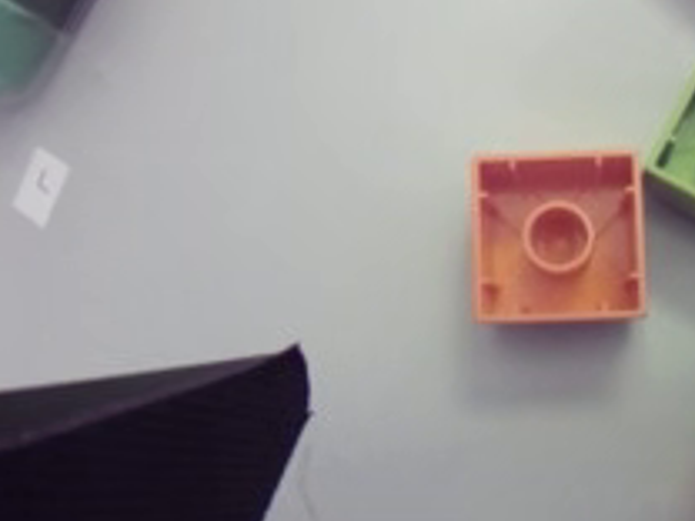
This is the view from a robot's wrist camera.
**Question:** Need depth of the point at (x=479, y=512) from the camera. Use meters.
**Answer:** 0.156 m

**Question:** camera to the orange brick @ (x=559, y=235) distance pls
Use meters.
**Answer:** 0.140 m

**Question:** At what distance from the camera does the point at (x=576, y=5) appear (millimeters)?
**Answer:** 159 mm

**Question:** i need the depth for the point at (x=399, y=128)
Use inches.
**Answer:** 6.6 in

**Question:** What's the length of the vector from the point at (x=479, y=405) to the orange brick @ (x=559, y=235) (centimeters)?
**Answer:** 4.2 cm

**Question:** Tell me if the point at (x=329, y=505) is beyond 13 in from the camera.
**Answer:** No

